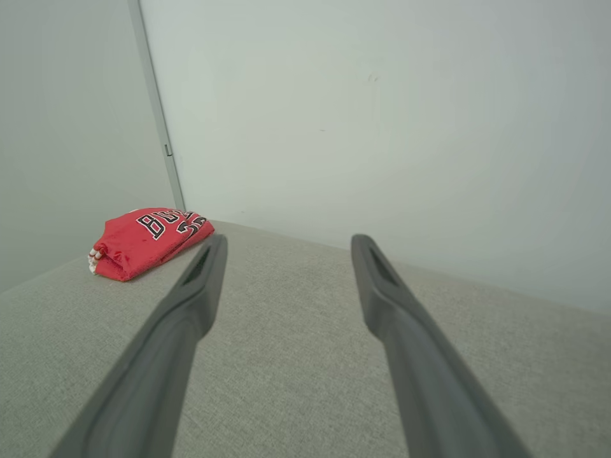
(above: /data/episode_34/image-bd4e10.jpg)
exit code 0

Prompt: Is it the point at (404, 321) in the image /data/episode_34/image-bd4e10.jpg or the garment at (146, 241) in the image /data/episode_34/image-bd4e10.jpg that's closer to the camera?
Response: the point at (404, 321) in the image /data/episode_34/image-bd4e10.jpg

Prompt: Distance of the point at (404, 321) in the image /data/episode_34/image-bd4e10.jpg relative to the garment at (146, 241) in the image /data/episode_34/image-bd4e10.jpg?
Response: 19.0 in

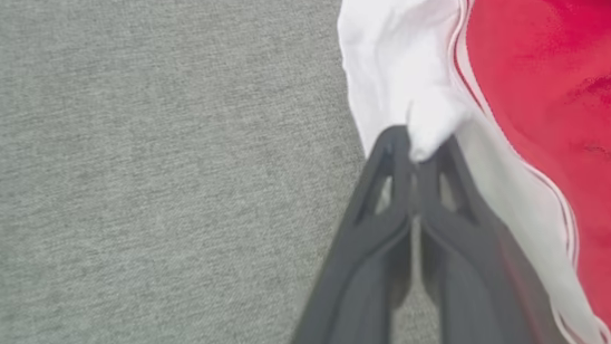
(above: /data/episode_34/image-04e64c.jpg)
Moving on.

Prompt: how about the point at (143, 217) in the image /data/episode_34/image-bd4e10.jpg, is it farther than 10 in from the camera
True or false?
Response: true

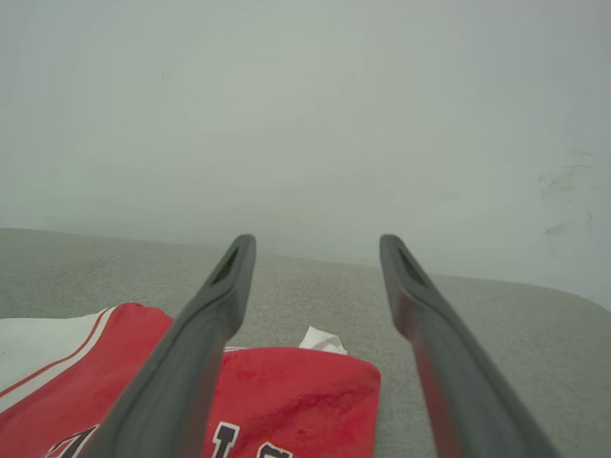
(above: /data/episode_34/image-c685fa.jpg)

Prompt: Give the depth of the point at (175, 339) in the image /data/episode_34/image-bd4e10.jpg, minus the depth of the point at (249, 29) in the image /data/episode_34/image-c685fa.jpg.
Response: -17.7 in

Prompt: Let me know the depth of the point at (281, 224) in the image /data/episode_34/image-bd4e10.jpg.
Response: 31.0 in

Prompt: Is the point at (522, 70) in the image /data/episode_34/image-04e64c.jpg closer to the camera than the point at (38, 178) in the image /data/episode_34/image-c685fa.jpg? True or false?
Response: true

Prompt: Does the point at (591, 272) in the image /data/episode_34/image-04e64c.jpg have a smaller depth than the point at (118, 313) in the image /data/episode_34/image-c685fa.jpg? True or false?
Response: true

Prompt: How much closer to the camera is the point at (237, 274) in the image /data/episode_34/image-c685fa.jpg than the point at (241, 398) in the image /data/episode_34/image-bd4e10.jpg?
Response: 6.1 in

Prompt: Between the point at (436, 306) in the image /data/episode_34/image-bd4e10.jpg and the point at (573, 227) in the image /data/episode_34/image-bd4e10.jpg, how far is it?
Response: 11.8 in

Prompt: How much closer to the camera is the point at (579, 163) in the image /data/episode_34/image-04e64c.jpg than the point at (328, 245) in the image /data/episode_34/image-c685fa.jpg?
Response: 16.9 in

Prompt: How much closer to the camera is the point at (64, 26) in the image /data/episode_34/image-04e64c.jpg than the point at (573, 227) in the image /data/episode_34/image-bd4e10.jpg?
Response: 9.1 in

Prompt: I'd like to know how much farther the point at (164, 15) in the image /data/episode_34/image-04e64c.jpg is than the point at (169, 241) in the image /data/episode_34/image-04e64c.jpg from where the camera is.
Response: 1.5 in

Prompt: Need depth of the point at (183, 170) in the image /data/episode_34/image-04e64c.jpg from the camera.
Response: 8.5 in

